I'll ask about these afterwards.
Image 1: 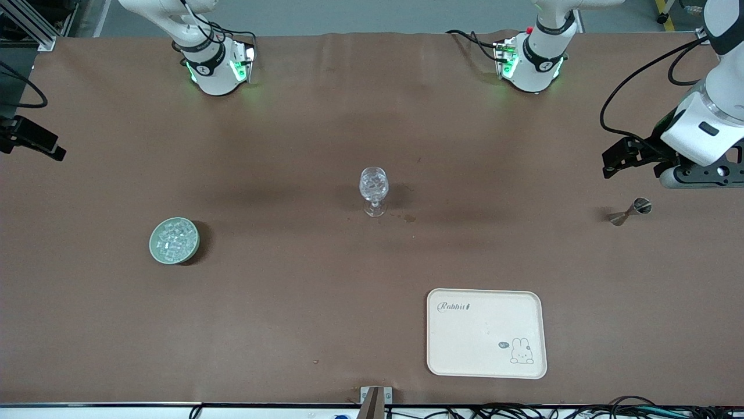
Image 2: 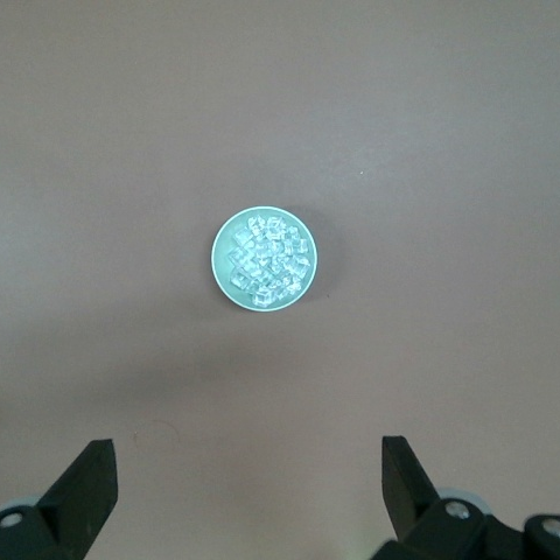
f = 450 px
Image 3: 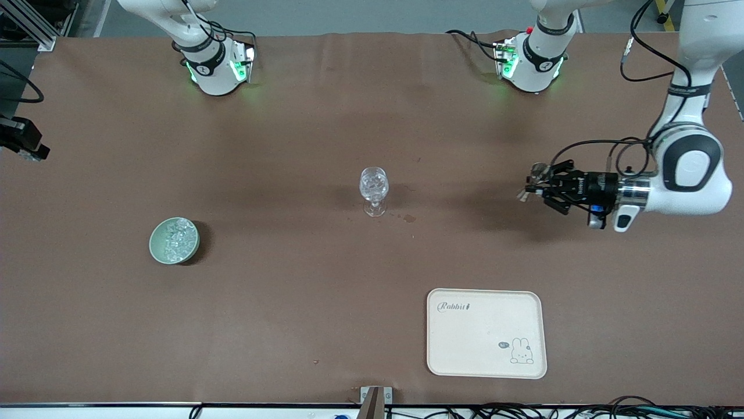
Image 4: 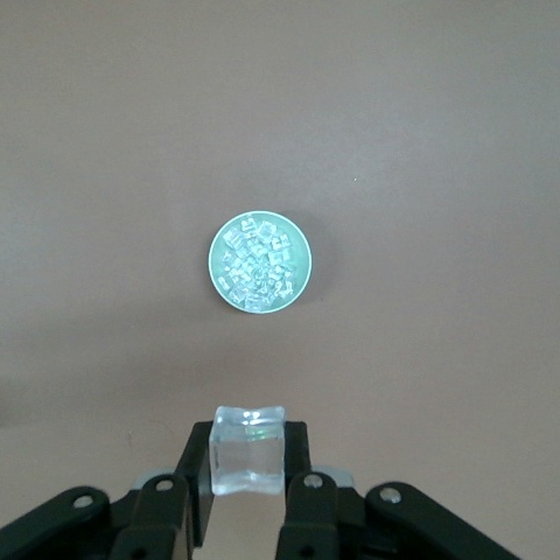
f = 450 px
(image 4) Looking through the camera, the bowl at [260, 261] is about 61 cm away.
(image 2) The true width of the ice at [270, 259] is 10 cm.
